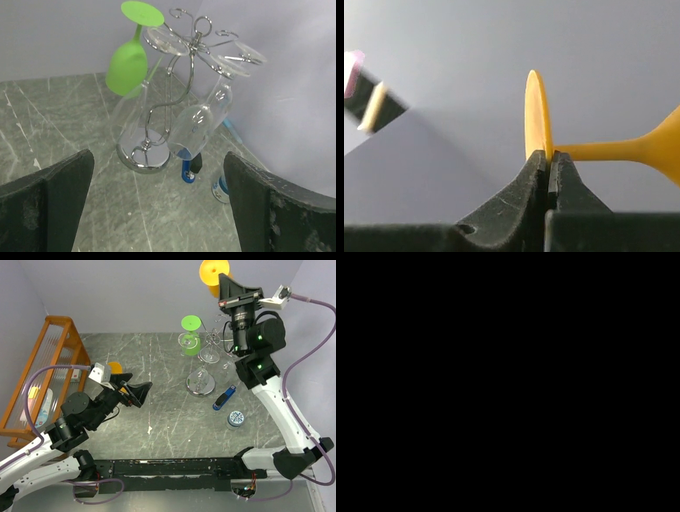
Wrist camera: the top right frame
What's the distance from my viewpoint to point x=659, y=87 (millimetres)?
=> 555 millimetres.
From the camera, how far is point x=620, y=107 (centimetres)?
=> 62.0 centimetres.
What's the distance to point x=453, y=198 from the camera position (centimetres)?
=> 91.7 centimetres.
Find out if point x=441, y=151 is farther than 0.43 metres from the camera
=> Yes.
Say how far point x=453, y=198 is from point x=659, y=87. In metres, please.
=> 0.558 metres.
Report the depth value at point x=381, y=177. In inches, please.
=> 34.7 inches.
